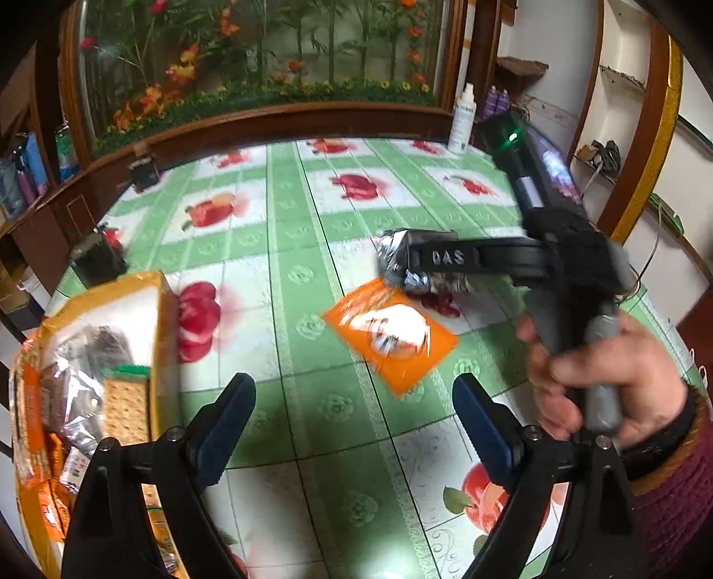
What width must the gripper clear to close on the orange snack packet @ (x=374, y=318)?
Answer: 5.4 cm.
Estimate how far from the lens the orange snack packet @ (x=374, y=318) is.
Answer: 20.3 cm.
